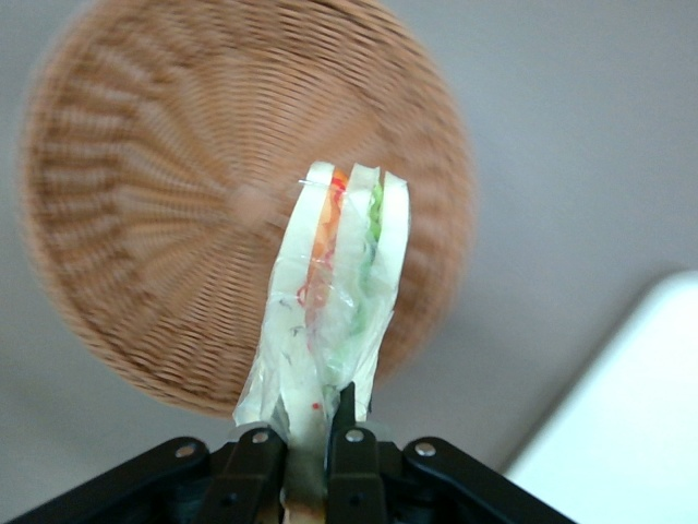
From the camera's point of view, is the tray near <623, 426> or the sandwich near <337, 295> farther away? The tray.
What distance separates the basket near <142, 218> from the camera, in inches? 12.4 inches.
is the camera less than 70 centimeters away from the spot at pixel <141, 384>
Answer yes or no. Yes.
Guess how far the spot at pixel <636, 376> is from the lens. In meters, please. 0.319 meters.
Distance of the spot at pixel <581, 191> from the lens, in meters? 0.300 meters.
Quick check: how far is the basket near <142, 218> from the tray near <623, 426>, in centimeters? 40.1 centimeters.
